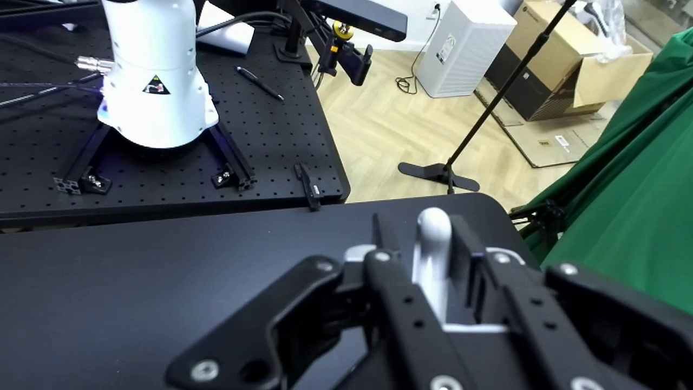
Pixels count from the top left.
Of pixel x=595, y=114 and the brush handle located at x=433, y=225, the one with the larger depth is pixel x=595, y=114.
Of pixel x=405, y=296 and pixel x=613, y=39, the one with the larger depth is pixel x=613, y=39.
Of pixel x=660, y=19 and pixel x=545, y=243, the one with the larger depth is pixel x=660, y=19.
